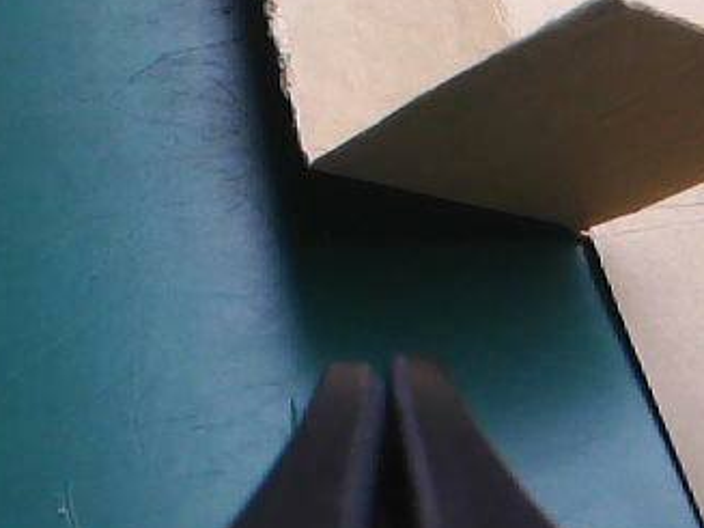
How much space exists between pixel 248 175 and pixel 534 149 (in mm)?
90

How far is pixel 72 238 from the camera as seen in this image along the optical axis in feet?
0.912

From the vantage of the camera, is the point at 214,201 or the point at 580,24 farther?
the point at 214,201

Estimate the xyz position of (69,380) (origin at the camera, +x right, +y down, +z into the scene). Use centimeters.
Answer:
(-6.7, 2.7, 25.8)

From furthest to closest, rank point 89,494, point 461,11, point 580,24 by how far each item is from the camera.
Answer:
point 461,11, point 89,494, point 580,24

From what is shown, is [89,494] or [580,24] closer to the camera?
[580,24]

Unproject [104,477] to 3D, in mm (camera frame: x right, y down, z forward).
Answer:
(-55, 47, 248)

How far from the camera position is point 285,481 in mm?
92

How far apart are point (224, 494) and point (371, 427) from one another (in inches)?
6.10

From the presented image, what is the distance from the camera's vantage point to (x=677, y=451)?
0.863 ft

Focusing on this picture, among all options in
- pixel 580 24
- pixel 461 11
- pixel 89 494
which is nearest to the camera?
pixel 580 24

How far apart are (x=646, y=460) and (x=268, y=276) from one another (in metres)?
0.104

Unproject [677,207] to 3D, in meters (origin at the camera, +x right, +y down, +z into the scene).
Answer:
(0.092, -0.016, 0.301)

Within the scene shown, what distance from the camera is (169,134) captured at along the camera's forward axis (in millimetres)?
297

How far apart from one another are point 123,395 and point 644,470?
125 mm

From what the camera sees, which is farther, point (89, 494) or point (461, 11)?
point (461, 11)

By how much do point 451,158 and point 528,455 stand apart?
7.5 centimetres

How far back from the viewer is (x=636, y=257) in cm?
29.0

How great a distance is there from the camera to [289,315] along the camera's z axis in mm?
272

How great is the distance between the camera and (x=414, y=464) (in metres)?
0.094

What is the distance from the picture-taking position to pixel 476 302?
27.9cm

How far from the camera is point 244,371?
10.37 inches

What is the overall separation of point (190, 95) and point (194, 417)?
0.320 ft
